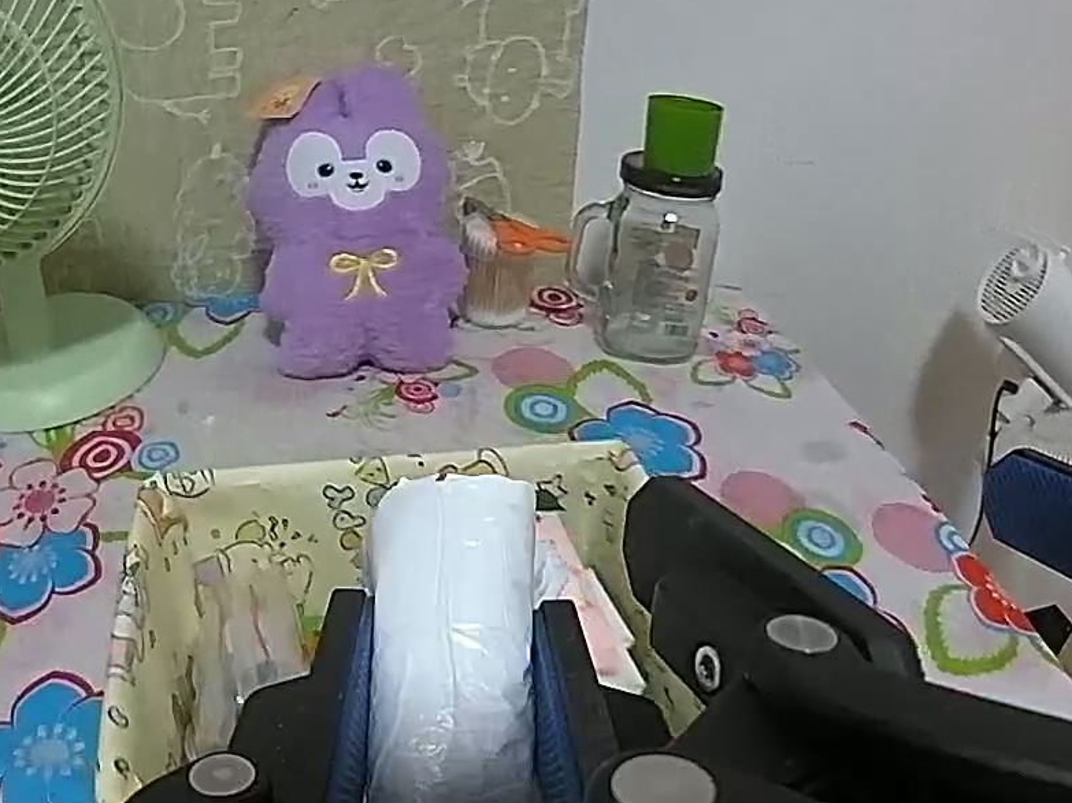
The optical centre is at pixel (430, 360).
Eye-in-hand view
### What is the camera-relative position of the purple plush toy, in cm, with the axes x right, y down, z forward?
(-6.4, -14.5, 54.4)

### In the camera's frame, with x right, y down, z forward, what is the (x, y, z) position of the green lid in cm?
(15.6, -18.0, 51.7)

